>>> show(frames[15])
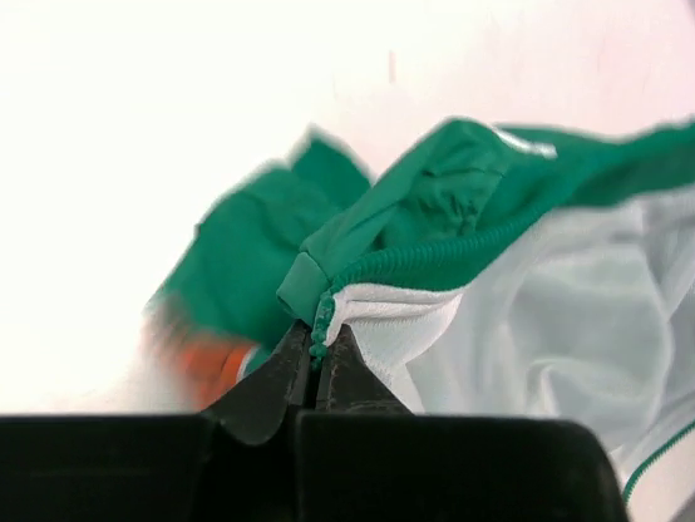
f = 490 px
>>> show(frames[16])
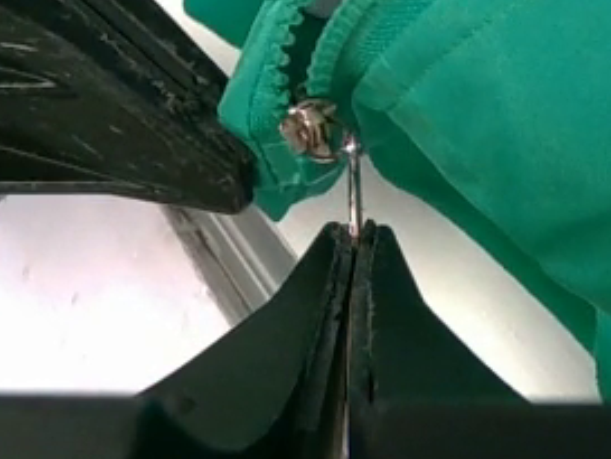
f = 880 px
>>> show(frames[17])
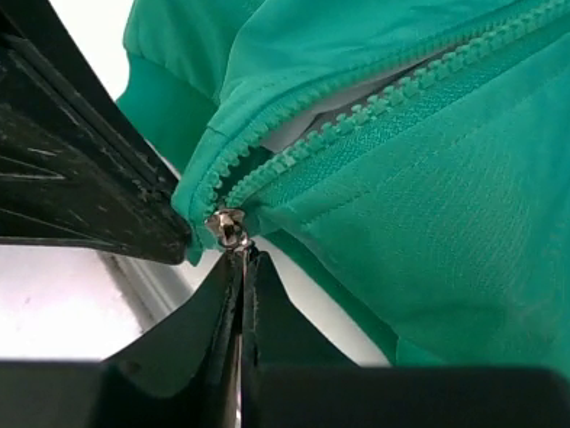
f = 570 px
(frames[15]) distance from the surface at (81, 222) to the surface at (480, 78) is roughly 365 millimetres
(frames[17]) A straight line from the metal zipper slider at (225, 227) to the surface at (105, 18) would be 281 millimetres long.
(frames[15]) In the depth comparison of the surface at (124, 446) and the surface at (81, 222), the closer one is the surface at (124, 446).
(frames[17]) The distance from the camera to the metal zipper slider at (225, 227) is 144 millimetres.
